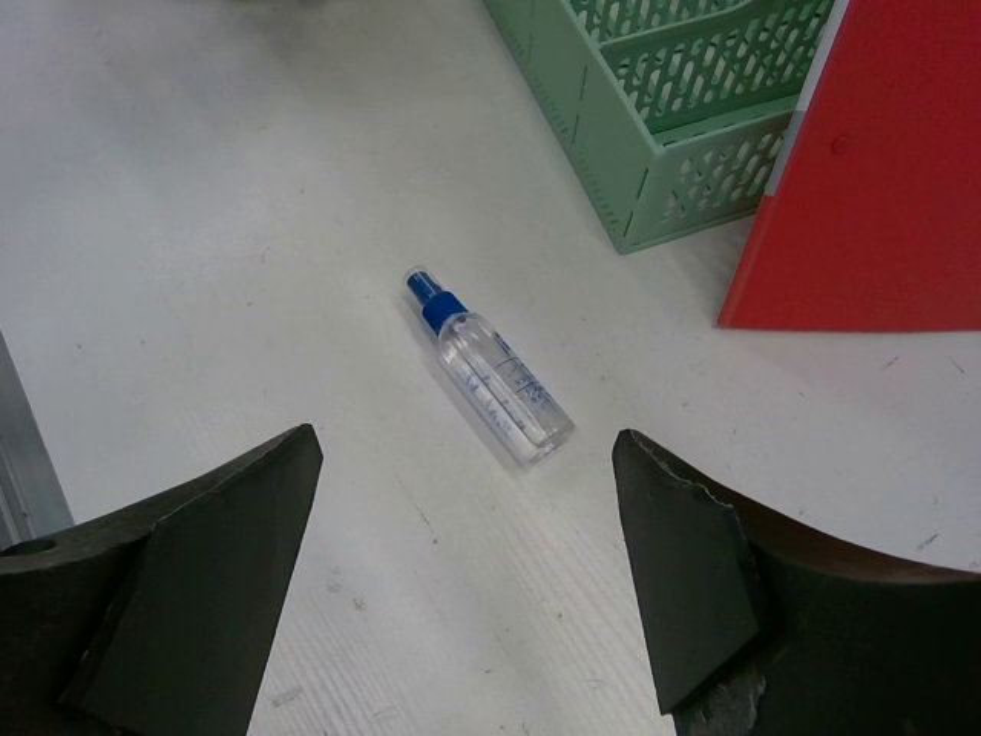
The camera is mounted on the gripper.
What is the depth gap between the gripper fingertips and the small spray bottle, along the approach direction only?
13.7 cm
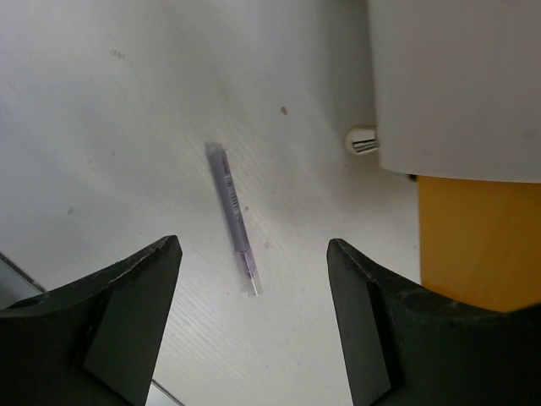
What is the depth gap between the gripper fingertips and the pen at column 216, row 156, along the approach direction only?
9.5 cm
